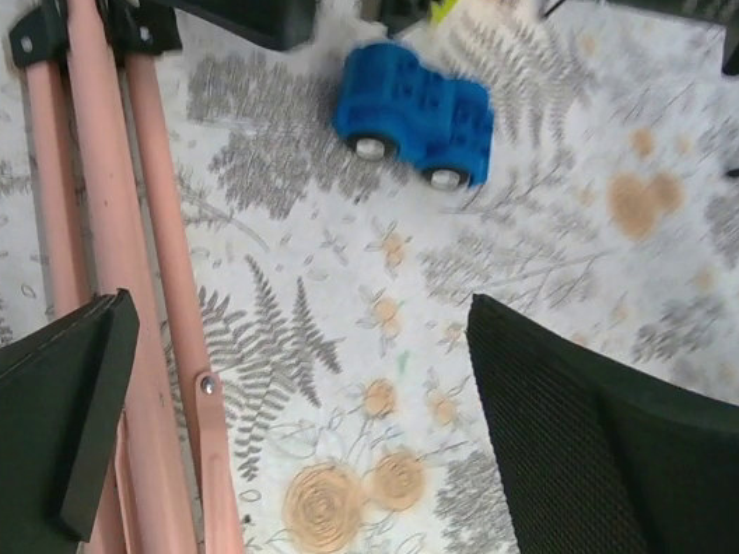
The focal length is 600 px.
Only counting the approach direction, the small blue toy car is forward of the fingertip plane by 6.2 in.
To center on the small blue toy car, the arm must translate right.
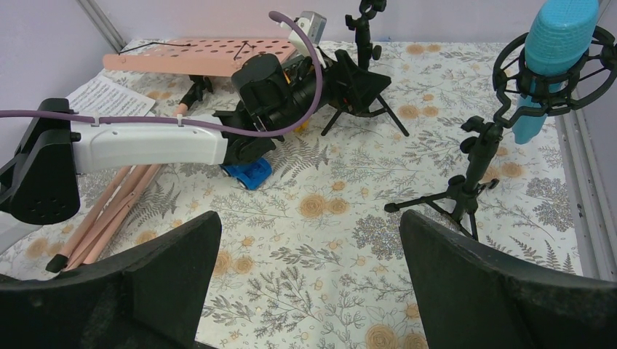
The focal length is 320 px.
Only counting the approach direction, the small blue toy car is forward of the fingertip plane by 10.9 in.
To center on the small blue toy car, the arm must translate left.
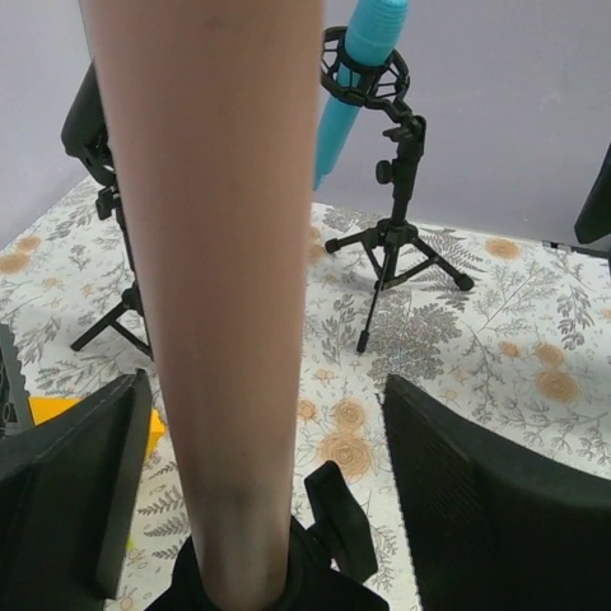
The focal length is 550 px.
Only counting the approach direction, the blue mic is forward of the fingertip plane by 15.4 in.
To center on the stand at 392,234, the arm must translate right.
